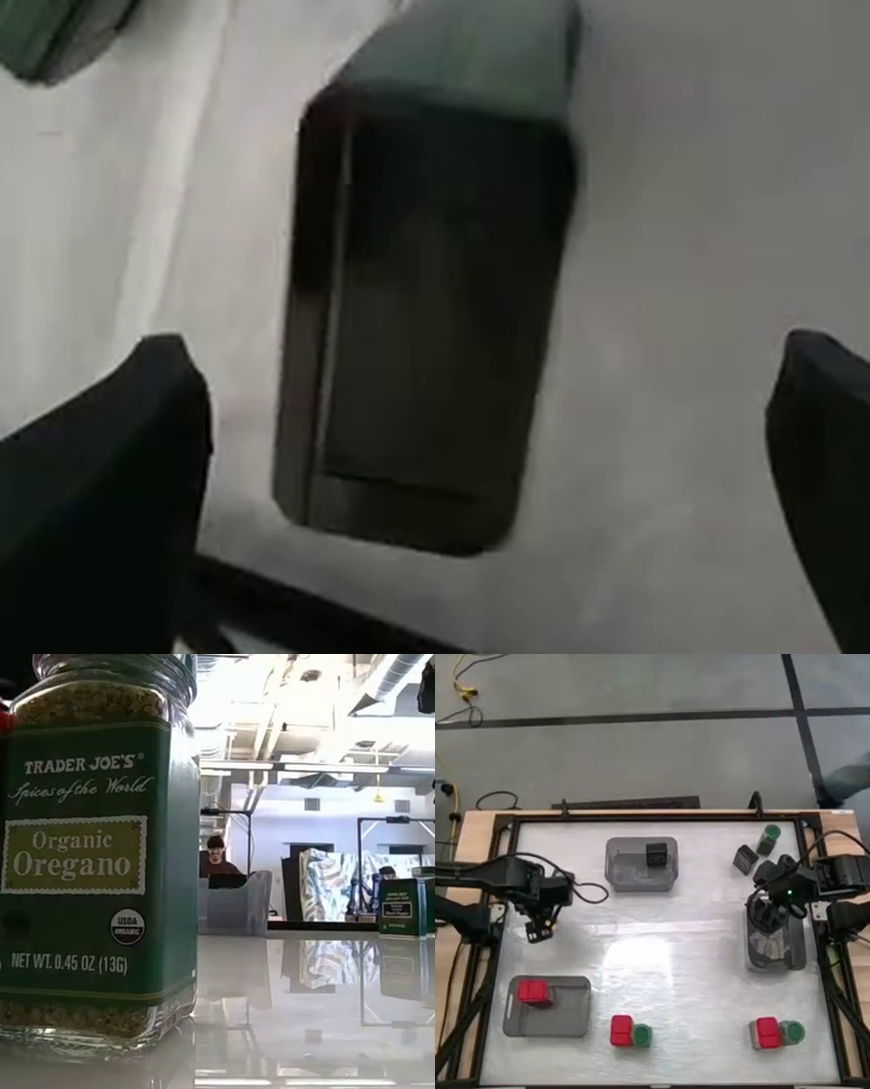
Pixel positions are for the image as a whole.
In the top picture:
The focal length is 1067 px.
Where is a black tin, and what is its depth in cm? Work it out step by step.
Location: (428, 267)
Edges: (289, 247), (561, 275)
Span in the image = √((561 - 289)² + (275 - 247)²) = 273 px
Actual span ≈ 3.1 cm
Distance from the camera = focal length × actual span / span in the image = 1067 × 3.1 / 273 = 12.1 cm
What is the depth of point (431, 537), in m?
0.14
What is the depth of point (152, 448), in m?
0.08
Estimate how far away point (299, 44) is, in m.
0.21
